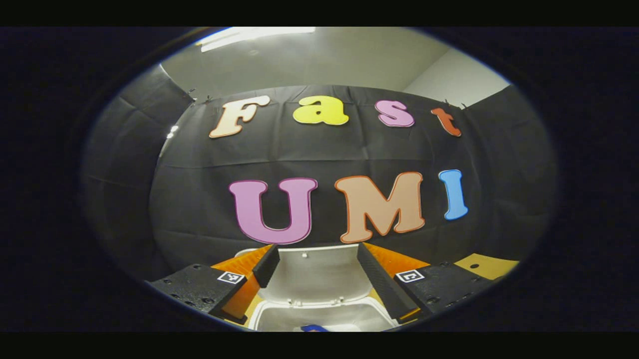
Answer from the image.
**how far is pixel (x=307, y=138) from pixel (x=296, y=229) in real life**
approx. 0.379m

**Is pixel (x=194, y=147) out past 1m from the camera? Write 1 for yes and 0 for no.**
0

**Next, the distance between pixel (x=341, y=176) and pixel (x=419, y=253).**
approx. 0.507m

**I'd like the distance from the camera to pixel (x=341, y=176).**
approx. 0.540m

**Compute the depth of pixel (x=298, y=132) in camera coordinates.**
approx. 0.580m

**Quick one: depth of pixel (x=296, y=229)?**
approx. 0.509m

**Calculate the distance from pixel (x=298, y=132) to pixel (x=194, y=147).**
approx. 0.516m

